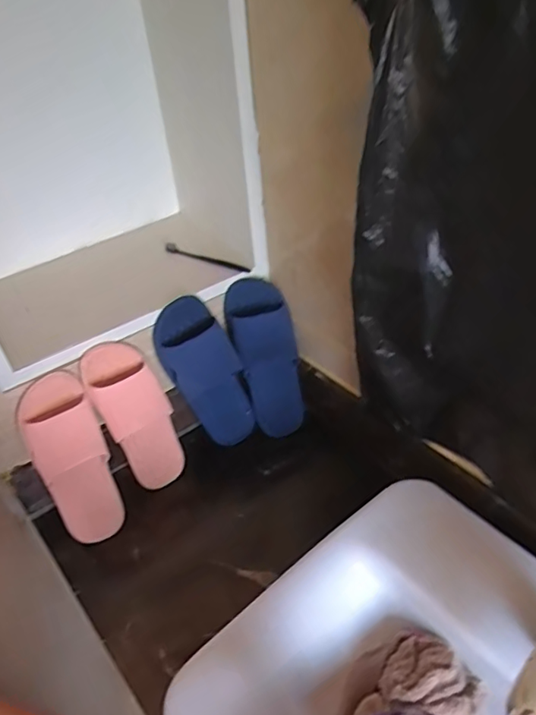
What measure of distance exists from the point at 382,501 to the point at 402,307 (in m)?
0.263

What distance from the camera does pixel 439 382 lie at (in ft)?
2.299

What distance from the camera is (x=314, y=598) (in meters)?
0.664

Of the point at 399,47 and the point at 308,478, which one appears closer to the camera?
the point at 399,47

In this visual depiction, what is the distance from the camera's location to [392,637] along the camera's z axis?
26.13 inches

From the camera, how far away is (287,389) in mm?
910

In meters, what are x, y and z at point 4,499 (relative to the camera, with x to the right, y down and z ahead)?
(-0.396, 0.214, 0.823)

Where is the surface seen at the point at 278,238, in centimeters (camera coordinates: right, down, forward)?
(1.6, -19.1, 87.8)

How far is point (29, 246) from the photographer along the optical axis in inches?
43.44

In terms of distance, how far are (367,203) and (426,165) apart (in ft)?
0.216

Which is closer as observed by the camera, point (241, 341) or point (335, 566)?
point (335, 566)

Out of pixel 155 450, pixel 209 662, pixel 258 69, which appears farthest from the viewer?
pixel 155 450

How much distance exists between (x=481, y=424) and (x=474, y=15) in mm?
447

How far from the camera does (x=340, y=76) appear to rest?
2.268 feet

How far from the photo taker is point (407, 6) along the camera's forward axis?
44.3cm

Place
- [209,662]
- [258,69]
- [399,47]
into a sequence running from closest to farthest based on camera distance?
[399,47] < [209,662] < [258,69]

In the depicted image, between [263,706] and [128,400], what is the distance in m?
0.422

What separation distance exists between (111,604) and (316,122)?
2.346 feet

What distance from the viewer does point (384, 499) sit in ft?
2.371

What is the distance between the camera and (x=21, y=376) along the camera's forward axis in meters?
0.737

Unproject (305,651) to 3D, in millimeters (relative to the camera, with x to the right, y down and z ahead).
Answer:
(44, 345, 641)

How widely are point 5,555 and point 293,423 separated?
506 mm
